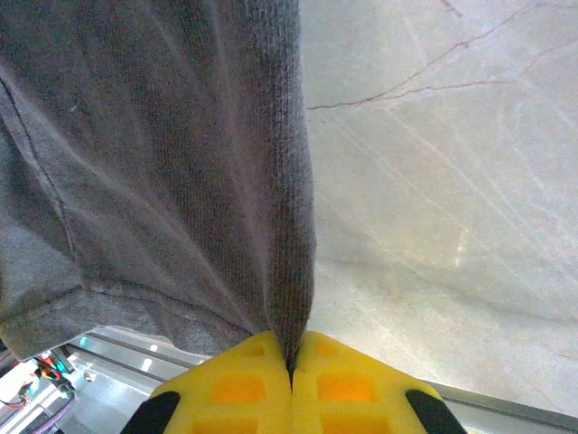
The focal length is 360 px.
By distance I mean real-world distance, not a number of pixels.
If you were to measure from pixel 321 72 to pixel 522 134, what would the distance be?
0.136ft

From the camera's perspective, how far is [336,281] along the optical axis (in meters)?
0.109

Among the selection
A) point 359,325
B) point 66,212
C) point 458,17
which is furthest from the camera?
point 66,212

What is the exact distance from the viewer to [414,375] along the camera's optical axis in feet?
0.377

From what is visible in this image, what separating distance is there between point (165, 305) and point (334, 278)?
0.072m

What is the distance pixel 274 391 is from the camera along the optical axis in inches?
2.47

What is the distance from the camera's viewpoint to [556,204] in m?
0.069

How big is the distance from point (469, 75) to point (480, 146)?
14mm

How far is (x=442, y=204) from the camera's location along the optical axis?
0.080 metres

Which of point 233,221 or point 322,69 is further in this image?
point 233,221

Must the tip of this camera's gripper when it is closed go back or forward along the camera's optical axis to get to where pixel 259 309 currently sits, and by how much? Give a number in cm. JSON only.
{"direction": "forward", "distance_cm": 1.9}

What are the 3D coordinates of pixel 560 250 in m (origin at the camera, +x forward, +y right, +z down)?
(0.073, 0.057, 0.007)

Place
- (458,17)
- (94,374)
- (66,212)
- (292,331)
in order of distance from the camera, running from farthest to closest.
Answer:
1. (94,374)
2. (66,212)
3. (292,331)
4. (458,17)

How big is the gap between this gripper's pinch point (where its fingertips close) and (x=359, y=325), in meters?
0.032

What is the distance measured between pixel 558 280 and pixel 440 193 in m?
0.031

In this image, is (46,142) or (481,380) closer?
(481,380)

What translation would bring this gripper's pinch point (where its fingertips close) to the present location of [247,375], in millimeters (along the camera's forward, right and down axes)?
(-23, -9, -4)

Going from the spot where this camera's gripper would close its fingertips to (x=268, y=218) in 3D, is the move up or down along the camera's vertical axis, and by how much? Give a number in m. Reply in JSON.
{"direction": "up", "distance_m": 0.035}

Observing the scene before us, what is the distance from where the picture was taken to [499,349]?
0.305 ft

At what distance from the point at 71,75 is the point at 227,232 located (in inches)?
2.81

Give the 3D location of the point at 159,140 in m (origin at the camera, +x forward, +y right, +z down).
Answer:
(0.104, -0.037, -0.023)

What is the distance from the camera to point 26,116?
0.430ft

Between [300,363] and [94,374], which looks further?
[94,374]

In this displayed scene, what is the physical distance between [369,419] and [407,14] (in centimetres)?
7.1

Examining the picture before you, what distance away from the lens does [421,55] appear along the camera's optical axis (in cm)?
6.7

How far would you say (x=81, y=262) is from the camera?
158 millimetres

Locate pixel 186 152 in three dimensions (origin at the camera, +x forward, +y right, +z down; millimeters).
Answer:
(102, -28, -19)
